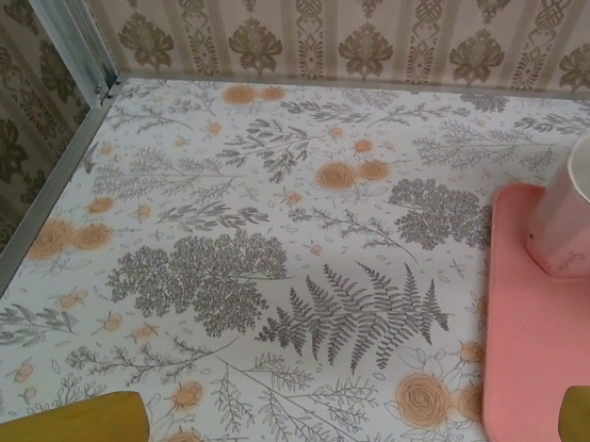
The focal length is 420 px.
[request] Looking at this frame, how far are the fingertips from the tray located at (554, 373) in inches? No need to be exact. Digits only.
[reply] 11
